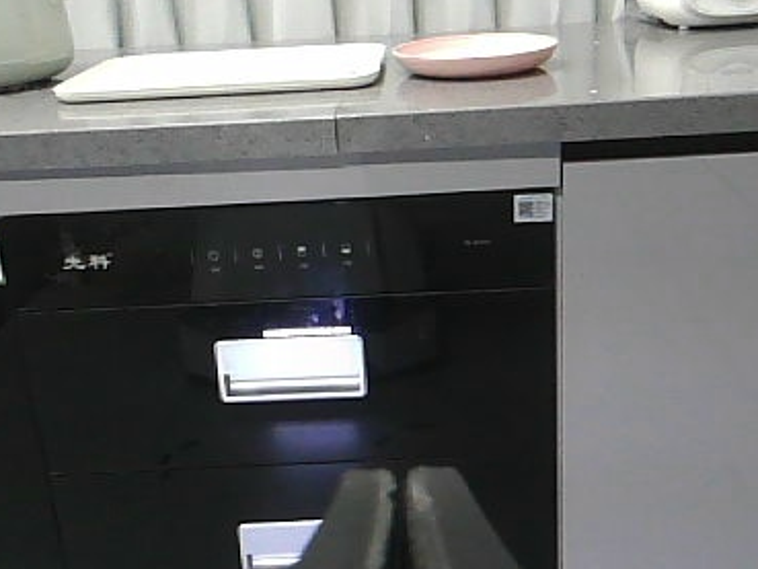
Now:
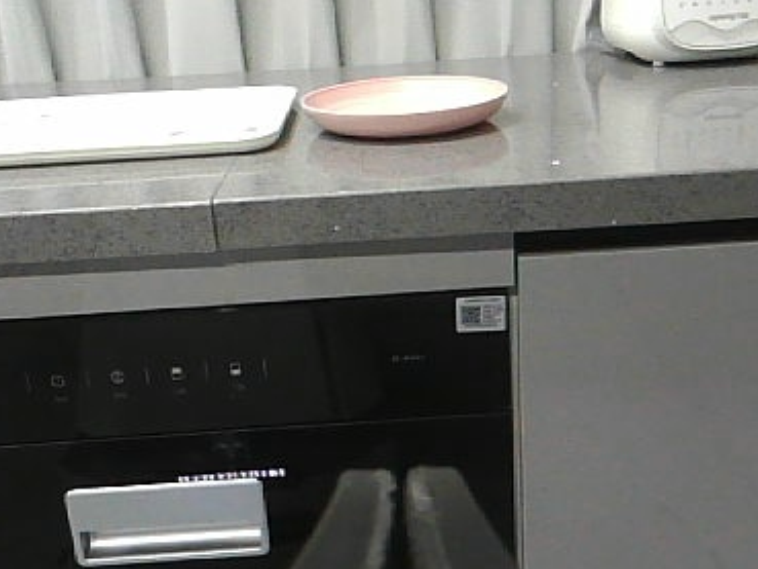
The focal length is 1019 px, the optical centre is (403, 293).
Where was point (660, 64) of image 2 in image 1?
[684, 28]
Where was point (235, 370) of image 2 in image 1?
[345, 250]
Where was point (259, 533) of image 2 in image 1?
[359, 380]
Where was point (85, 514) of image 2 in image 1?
[228, 360]
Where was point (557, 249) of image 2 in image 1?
[594, 158]
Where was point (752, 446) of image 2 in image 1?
[743, 317]
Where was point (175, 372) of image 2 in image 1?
[300, 250]
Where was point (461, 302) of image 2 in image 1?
[517, 199]
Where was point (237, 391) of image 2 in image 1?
[346, 266]
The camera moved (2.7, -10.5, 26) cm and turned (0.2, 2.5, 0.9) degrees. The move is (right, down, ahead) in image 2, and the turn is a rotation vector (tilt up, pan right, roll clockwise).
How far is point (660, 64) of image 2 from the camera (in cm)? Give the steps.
In image 1: (684, 28)
Lens distortion: small
Without the rotation = (684, 28) rotated by (-0.2, -2.5, -0.9) degrees = (632, 31)
Disparity in y = 31 - 64 = -33 px
Pixels from centre = 31 - 293 = -262 px
Depth = (focal length * move down - pixels from centre * move ahead) / disparity = (1019 * (-10.5) - (-262) * 26) / (-33) = (-10699.5 - (-6812)) / (-33) = -3887.5 / (-33) = 117.8 cm
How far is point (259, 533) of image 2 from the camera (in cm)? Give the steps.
In image 1: (359, 380)
Lens distortion: small
Without the rotation = (359, 380) rotated by (-0.2, -2.5, -0.9) degrees = (316, 385)
Disparity in y = 385 - 533 = -148 px
Pixels from centre = 385 - 293 = 92 px
Depth = (focal length * move down - pixels from centre * move ahead) / disparity = (1019 * (-10.5) - 92 * 26) / (-148) = (-10699.5 - 2392) / (-148) = -13091.5 / (-148) = 88.5 cm
